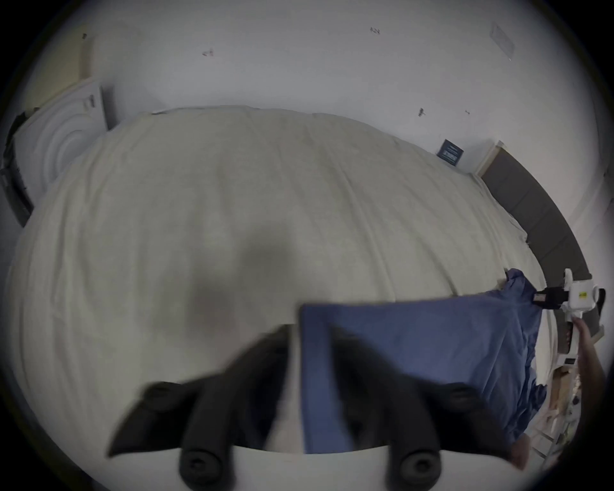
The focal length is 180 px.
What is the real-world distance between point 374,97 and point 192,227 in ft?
2.769

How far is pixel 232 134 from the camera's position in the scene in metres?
0.354

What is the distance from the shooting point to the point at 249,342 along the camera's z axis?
0.131m

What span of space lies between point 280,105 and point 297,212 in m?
0.683

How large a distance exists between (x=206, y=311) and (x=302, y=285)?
3.63 inches

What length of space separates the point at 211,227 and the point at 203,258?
0.042 m

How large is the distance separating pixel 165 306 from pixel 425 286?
11.67 inches

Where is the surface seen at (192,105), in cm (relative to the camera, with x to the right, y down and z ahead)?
(-52.0, -63.8, 55.4)

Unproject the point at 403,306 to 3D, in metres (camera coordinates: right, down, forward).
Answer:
(0.099, 0.063, 0.166)

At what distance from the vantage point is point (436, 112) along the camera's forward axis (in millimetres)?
574

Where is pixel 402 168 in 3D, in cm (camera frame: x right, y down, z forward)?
(25.7, -20.9, 42.2)

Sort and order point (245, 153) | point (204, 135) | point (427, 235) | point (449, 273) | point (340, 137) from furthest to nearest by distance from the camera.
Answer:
point (340, 137) → point (204, 135) → point (245, 153) → point (427, 235) → point (449, 273)

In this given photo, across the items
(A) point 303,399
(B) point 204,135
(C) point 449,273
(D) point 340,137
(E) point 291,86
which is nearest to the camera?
(A) point 303,399

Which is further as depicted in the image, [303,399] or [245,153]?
[245,153]

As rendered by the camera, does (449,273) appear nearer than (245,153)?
Yes

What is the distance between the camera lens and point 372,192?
0.985 ft

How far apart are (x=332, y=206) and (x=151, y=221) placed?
24.5 centimetres

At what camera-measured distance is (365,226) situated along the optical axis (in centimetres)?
24.0

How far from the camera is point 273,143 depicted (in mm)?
348

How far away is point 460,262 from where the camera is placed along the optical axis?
0.829ft

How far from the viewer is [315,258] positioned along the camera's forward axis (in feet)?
0.633

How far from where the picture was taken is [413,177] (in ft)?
1.348

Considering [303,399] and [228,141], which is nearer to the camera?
[303,399]
